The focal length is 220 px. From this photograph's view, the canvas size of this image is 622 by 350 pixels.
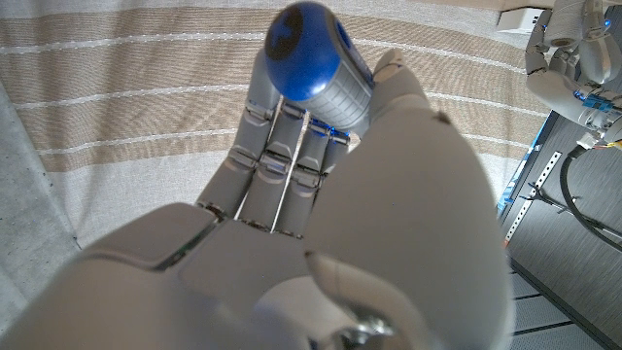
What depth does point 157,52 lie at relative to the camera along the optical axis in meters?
0.521

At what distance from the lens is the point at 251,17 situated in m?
0.524

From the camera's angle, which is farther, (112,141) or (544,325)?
(544,325)

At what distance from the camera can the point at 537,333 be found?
1560mm

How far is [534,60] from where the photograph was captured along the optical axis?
0.382 metres

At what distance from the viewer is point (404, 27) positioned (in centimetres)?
59.4

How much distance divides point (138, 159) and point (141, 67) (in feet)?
0.762

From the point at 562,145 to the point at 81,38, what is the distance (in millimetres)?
2491

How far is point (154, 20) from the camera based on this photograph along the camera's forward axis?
0.497 meters

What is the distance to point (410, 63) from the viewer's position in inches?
24.95

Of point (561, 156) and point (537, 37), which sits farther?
point (561, 156)

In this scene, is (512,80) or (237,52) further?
(512,80)

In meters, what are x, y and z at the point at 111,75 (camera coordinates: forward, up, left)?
(0.525, 0.242, 0.496)

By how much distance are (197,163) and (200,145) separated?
0.182 feet

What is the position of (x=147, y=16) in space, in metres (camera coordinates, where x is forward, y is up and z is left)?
(0.491, 0.351, 0.382)

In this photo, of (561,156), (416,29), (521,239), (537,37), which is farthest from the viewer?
(521,239)

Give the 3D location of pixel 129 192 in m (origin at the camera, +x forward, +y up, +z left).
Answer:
(0.650, -0.026, 0.558)

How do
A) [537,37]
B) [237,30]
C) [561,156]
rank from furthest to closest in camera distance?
[561,156]
[237,30]
[537,37]

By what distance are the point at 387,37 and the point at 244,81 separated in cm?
40.6

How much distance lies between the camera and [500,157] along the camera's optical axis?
835 millimetres

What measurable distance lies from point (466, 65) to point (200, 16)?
0.752 metres

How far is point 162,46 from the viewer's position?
517mm

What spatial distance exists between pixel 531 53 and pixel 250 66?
0.589 meters
